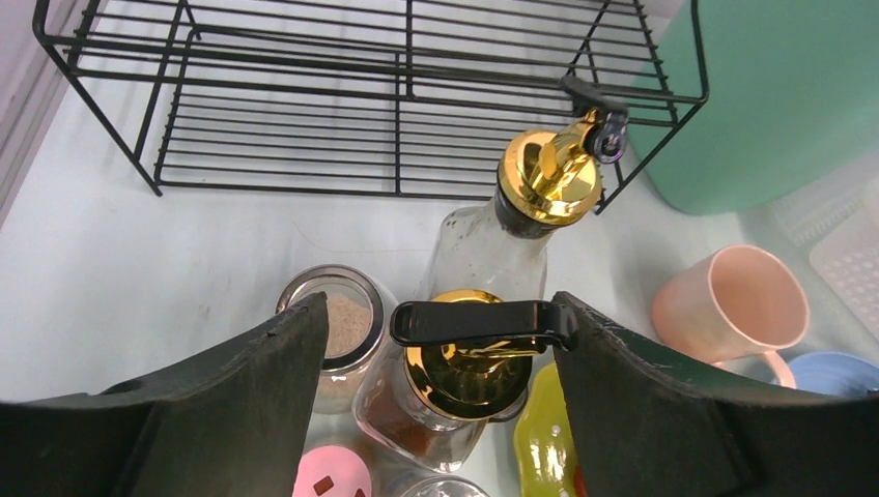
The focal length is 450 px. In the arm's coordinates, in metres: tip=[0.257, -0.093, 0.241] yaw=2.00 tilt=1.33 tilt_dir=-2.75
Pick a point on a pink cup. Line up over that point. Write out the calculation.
Pink cup: pixel (752, 297)
Spot straight below the gripper: (393, 400)
Error right in the image ~ 0.313 m
Error up in the image ~ 0.088 m
Image right, in the arm's axes = (cos(yaw), sin(yaw)) = (cos(2.00), sin(2.00)) = (-0.416, 0.909)
Image up, in the arm's axes = (-sin(yaw), cos(yaw)) = (-0.909, -0.416)
Move = error right * image right + error up * image up = 0.313 * (-0.416, 0.909) + 0.088 * (-0.909, -0.416) = (-0.210, 0.248) m
Target = tip + move = (0.257, -0.093) + (-0.210, 0.248) = (0.047, 0.155) m
Distance to move = sqrt((-0.210)**2 + 0.248**2) = 0.325 m
Lined up before moving (within 0.02 m)? 0.325 >= 0.02, so no
